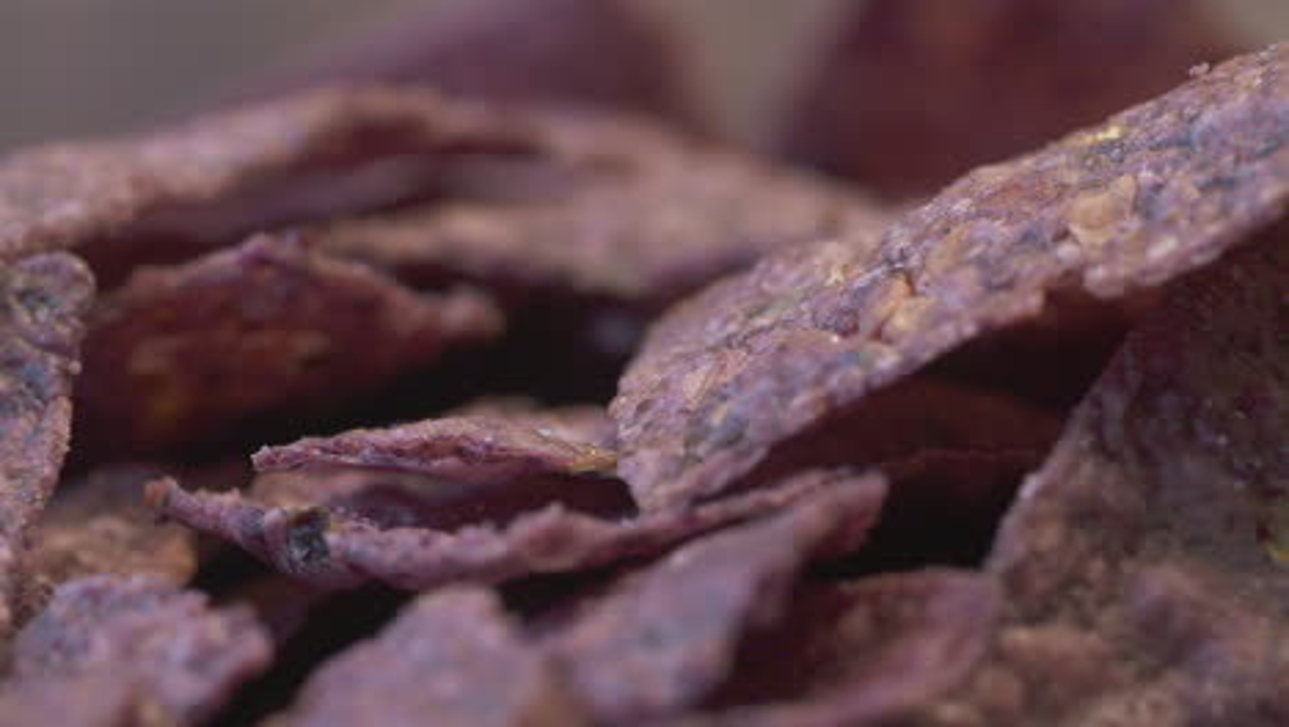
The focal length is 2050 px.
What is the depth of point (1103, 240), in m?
0.129
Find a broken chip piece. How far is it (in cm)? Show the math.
Pixel: (254, 342)
Endpoints: (78, 386), (480, 298)
Apparent size = sqrt((480 - 78)^2 + (386 - 298)^2) = 412 px
Physical size ≈ 3.4 cm
Depth = focal length * physical size / apparent size = 2050 * 3.4 / 412 = 16.9 cm
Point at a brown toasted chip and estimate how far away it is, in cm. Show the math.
Pixel: (458, 541)
Endpoints: (166, 513), (877, 502)
Apparent size = sqrt((877 - 166)^2 + (513 - 502)^2) = 711 px
Physical size ≈ 4.5 cm
Depth = focal length * physical size / apparent size = 2050 * 4.5 / 711 = 13.0 cm
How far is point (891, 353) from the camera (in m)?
0.129
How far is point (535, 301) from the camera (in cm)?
19.8
